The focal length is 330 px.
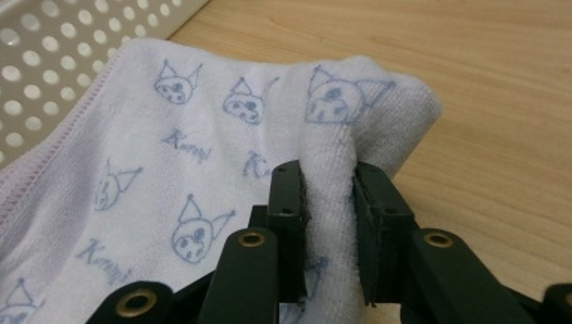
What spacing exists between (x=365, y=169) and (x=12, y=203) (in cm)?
13.2

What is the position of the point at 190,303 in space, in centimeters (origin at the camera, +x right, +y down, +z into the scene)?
(-1.8, 2.7, 6.3)

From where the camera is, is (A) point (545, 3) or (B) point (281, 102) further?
(A) point (545, 3)

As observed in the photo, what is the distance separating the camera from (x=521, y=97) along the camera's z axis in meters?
0.173

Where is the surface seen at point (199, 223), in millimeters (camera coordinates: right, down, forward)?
(-28, 20, 106)

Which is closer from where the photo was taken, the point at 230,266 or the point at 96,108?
the point at 230,266

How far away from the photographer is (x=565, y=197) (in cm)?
13.8

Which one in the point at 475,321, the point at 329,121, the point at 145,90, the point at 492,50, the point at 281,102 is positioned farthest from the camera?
the point at 492,50

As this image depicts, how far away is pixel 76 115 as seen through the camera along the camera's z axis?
158 millimetres

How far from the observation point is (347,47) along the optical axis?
0.230 m

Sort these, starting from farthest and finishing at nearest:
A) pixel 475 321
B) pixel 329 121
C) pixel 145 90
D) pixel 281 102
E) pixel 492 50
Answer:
pixel 492 50 → pixel 145 90 → pixel 281 102 → pixel 329 121 → pixel 475 321

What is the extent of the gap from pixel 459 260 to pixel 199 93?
0.402 ft

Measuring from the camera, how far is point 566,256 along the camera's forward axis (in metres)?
0.126

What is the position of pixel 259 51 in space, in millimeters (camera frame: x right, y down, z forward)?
(-20, -84, 250)

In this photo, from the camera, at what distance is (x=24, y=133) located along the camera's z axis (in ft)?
0.727

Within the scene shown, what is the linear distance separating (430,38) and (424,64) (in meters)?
0.027

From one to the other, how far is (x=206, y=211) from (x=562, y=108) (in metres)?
0.185

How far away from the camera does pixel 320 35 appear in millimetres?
245

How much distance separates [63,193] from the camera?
13.8 cm

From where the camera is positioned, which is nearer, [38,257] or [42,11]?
[38,257]

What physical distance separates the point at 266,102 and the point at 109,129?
86 millimetres

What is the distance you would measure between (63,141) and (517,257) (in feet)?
0.663

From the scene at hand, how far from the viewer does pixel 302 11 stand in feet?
0.883
